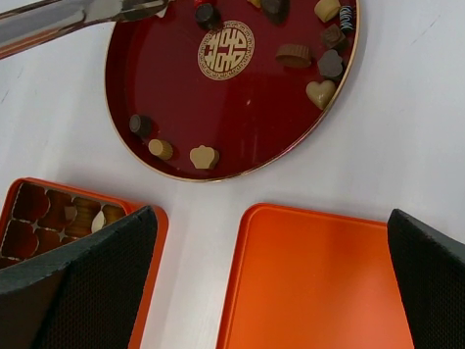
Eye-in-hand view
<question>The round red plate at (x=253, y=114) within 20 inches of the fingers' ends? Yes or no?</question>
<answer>yes</answer>
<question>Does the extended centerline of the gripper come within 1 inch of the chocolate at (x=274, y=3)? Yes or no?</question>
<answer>no</answer>
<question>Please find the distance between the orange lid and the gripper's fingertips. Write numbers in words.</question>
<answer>nine inches</answer>
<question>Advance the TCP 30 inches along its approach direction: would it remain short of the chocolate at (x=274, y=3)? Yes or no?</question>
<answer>no</answer>
